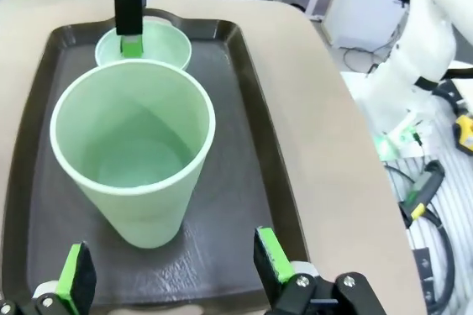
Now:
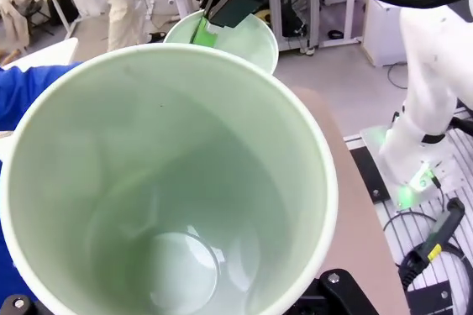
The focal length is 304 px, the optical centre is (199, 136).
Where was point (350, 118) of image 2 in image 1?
hidden
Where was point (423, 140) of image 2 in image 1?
[416, 83]
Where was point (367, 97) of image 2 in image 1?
hidden
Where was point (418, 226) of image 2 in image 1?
[395, 183]
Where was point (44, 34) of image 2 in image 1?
out of view
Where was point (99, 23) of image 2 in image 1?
out of view
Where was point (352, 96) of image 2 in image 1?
hidden
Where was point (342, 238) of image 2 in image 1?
[337, 161]
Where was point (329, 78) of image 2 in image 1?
hidden
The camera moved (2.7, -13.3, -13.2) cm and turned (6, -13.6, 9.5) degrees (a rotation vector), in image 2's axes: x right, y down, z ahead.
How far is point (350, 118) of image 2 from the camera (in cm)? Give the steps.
Same point in image 1: hidden, so can't triangulate
Estimated depth ≈ 167.3 cm
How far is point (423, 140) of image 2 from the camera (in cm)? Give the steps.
Same point in image 1: (416, 83)
Lens distortion: too large to triangulate
Estimated depth ≈ 48.3 cm
